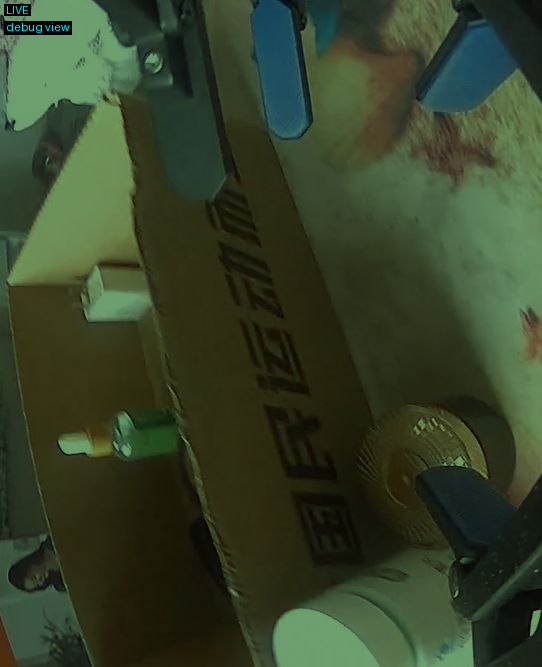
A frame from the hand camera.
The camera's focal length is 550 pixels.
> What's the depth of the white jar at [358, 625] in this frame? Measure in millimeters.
I'd say 159 mm.
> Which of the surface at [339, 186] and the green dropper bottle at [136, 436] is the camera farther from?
The green dropper bottle at [136, 436], I'd say.
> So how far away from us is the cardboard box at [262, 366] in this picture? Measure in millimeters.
Estimated at 246 mm.
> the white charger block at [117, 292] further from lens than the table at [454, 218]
Yes.
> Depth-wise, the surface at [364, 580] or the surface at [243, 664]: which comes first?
the surface at [364, 580]
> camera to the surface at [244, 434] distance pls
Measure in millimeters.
Roughly 224 mm.
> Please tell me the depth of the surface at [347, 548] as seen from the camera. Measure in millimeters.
About 231 mm.
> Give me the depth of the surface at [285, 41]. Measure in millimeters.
It's 188 mm away.
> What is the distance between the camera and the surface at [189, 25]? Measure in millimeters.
Close to 129 mm.
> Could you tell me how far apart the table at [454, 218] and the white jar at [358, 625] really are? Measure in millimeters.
That's roughly 178 mm.
